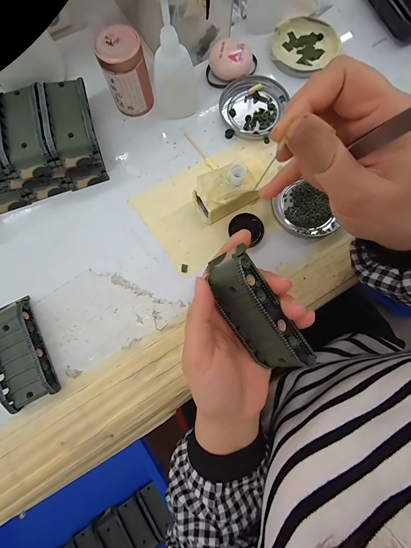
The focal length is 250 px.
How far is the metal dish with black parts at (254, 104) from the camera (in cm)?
29.5
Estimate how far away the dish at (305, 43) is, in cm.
30.9
